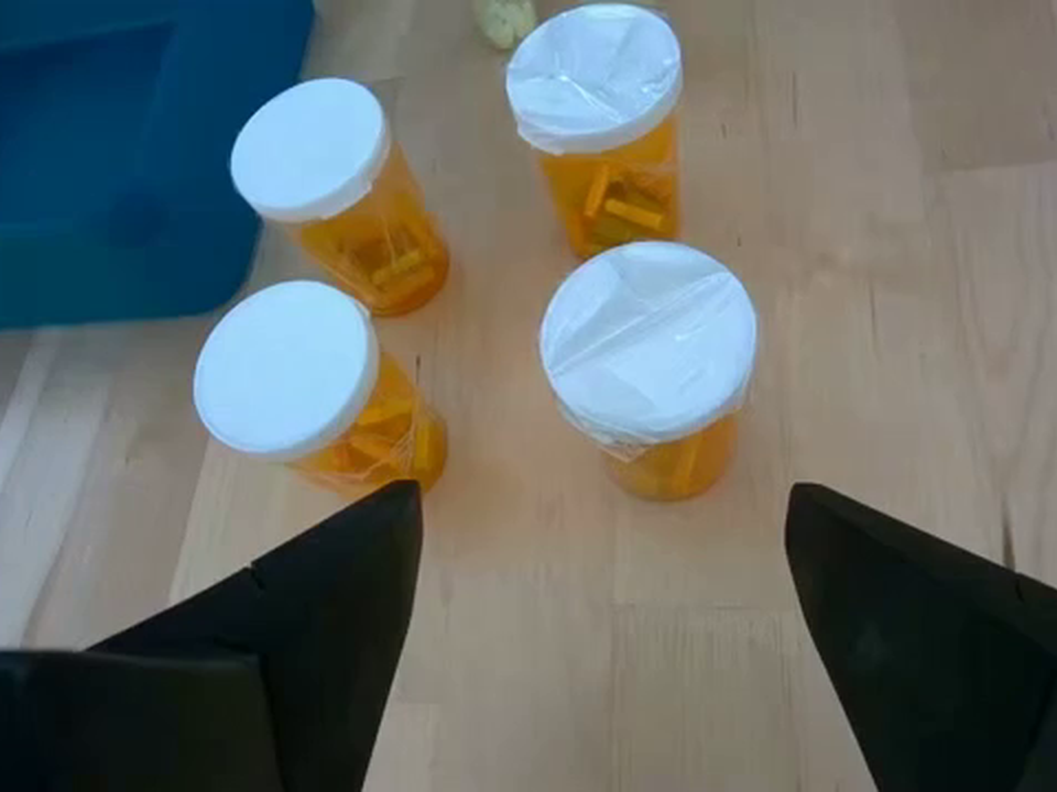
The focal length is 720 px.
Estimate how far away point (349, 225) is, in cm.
20.1
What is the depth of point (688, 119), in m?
0.26
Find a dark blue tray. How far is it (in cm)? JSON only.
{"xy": [38, 117], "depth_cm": 34.2}
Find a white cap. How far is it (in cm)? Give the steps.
Position in the image: (597, 64)
Edges: (507, 79), (681, 79)
Size in the image = 681 − 507 = 174 px
Physical size ≈ 4.5 cm
Depth = focal length × physical size ÷ size in the image = 720 × 4.5 ÷ 174 = 18.6 cm
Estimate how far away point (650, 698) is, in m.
0.18
